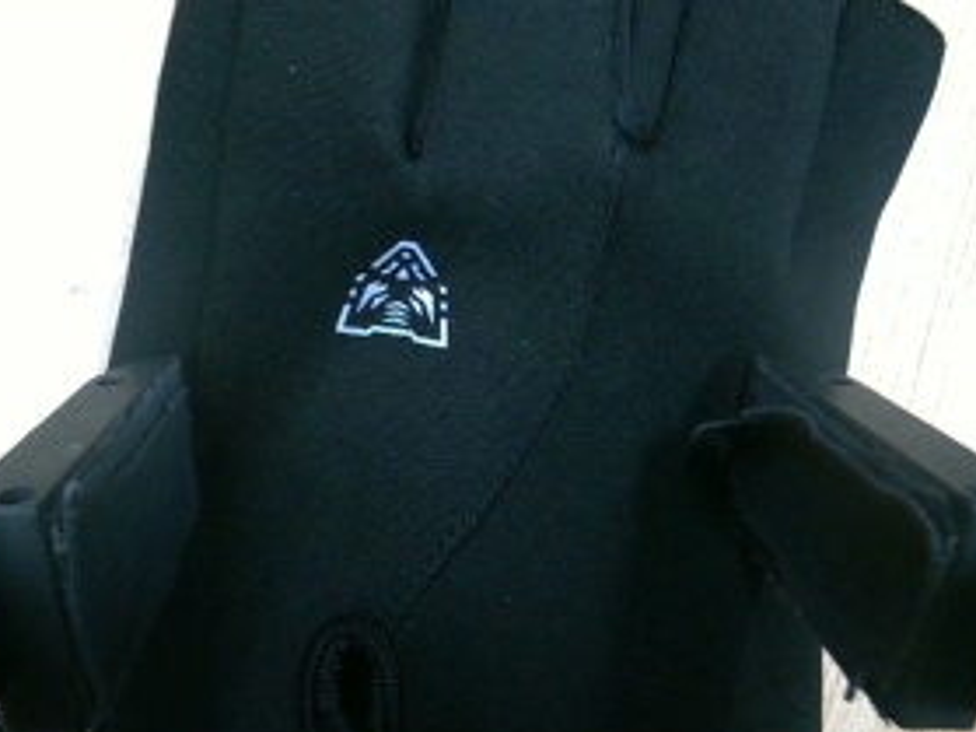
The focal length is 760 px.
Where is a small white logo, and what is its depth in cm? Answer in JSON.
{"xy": [393, 306], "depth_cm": 9.4}
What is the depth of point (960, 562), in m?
0.065
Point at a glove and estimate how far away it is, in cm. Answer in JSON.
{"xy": [508, 208], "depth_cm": 9.4}
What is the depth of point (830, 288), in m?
0.107
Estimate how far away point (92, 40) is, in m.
0.114
